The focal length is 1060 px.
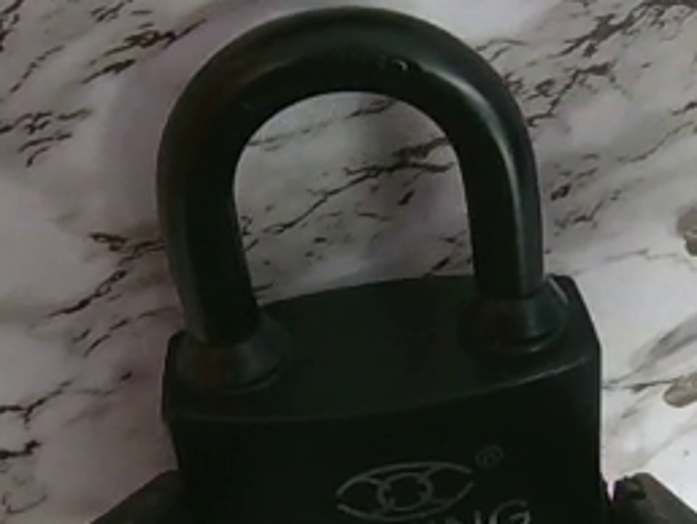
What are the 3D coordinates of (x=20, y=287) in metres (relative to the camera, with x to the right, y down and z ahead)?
(-0.037, 0.003, 0.125)

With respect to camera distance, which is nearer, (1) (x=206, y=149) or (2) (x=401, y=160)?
(1) (x=206, y=149)

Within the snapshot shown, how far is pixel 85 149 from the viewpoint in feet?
0.39

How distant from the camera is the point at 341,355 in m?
0.13

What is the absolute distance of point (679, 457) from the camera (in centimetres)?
19.6

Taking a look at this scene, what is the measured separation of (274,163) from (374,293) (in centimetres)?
2.3

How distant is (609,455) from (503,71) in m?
0.09

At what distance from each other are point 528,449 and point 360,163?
0.133 feet

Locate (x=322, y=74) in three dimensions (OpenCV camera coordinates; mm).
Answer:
(-2, -18, 108)

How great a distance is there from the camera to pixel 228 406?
124 mm

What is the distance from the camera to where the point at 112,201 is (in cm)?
12.3

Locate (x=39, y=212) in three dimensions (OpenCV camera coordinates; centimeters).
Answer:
(-3.4, -0.5, 12.1)

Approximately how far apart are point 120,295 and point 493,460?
49 mm

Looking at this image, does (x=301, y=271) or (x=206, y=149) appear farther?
(x=301, y=271)

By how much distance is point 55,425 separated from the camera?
13.8 cm

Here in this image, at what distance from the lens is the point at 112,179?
122mm

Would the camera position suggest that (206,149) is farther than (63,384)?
No

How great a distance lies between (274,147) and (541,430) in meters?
0.05

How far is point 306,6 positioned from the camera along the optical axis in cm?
11.8

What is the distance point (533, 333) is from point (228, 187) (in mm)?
39

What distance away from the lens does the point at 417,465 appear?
4.89 inches
